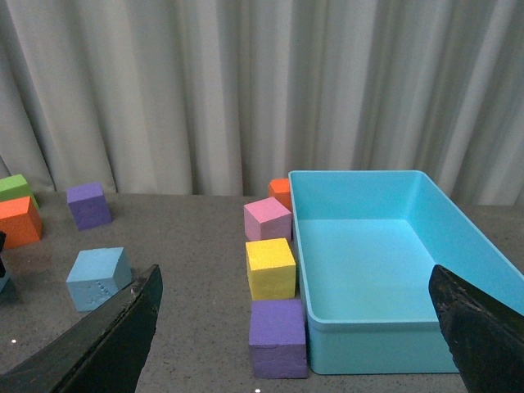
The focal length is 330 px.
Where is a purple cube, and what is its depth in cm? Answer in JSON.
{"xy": [277, 331], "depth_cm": 34.1}
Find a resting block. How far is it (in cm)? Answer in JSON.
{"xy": [101, 272], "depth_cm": 41.7}
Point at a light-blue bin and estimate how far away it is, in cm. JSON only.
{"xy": [373, 229], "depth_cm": 60.0}
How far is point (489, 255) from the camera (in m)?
0.39
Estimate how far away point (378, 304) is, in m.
0.44
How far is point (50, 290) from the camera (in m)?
0.47
